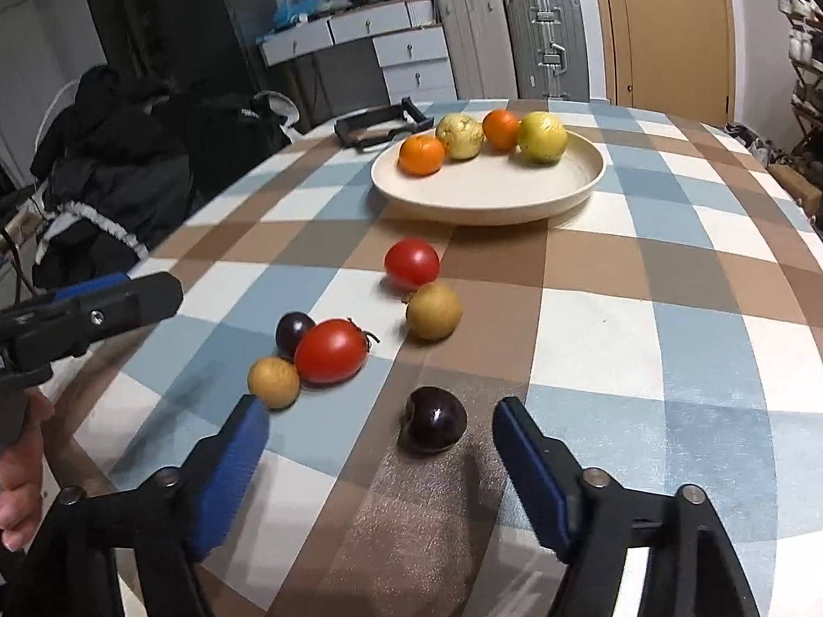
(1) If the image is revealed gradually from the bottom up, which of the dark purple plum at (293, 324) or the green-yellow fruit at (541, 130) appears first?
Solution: The dark purple plum.
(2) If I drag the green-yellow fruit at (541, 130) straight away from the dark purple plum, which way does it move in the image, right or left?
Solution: Right.
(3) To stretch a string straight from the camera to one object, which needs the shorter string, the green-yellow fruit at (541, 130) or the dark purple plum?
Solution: The dark purple plum.
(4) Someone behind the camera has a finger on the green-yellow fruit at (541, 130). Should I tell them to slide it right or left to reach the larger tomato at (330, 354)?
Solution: Left.
